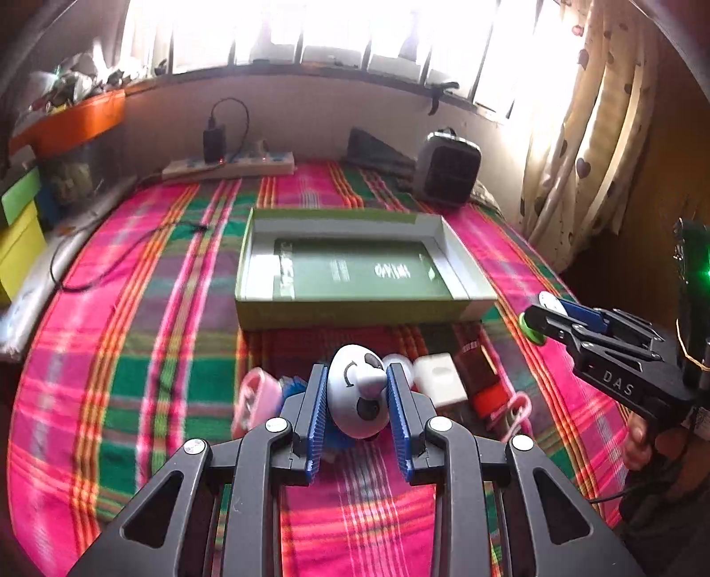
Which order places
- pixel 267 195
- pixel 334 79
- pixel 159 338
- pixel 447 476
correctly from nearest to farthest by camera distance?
1. pixel 447 476
2. pixel 159 338
3. pixel 267 195
4. pixel 334 79

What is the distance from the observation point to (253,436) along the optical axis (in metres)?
0.070

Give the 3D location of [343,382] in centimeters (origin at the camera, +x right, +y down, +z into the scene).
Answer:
(-0.5, 3.4, 11.3)

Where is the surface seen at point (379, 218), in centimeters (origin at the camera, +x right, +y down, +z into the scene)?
(3.1, -10.3, 32.4)

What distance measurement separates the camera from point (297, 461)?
0.066 m

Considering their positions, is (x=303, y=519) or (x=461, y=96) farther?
(x=461, y=96)

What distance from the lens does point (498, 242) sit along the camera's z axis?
0.420 m

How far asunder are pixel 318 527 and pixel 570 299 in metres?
0.459

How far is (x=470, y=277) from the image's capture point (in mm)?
288

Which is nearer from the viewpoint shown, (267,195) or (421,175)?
(267,195)

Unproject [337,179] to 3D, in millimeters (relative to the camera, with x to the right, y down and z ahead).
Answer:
(-32, -226, 472)

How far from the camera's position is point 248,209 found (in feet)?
1.118

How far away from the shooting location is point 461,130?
0.541m

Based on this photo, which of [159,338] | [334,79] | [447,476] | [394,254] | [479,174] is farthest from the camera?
[479,174]

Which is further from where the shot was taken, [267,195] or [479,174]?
[479,174]

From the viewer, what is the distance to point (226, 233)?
0.298 meters

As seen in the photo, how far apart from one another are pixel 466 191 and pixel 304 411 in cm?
48.7

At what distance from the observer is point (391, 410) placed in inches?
3.87

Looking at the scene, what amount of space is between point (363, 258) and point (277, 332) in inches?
5.25

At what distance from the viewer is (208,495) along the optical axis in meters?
0.052

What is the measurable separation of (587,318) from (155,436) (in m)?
0.331

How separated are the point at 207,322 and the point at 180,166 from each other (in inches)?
15.01

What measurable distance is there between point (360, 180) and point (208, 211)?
0.939 ft
